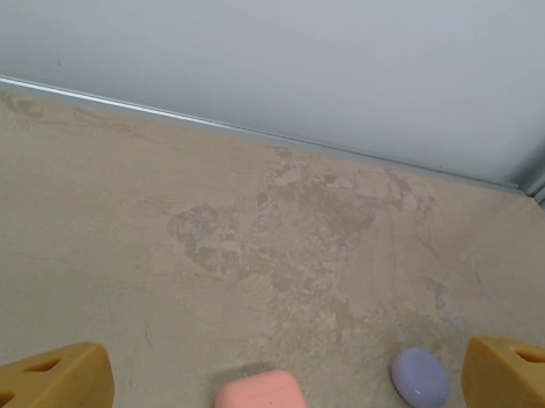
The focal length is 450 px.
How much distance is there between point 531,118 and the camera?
2.514 ft

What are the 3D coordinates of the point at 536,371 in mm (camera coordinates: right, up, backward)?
(43, -27, -73)

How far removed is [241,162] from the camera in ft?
1.59

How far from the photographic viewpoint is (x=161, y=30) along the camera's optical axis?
20.07 inches

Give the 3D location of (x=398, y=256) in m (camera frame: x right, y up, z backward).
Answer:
(0.137, -0.056, -0.489)

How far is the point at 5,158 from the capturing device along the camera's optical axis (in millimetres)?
356

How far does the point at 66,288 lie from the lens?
0.997 feet

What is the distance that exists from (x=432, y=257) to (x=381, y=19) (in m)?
0.30

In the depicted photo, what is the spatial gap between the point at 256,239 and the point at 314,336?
0.10 meters

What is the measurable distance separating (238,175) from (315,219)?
9.2 centimetres

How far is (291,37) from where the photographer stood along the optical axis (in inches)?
21.69

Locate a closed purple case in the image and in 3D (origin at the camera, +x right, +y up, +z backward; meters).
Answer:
(420, 379), at (0.116, -0.138, -0.353)

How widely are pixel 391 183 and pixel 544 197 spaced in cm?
41.3

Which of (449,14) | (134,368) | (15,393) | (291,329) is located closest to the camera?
(15,393)

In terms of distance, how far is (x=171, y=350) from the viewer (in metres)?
0.30

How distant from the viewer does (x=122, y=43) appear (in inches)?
20.09

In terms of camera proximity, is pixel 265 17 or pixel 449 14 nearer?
pixel 265 17

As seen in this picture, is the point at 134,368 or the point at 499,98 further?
the point at 499,98
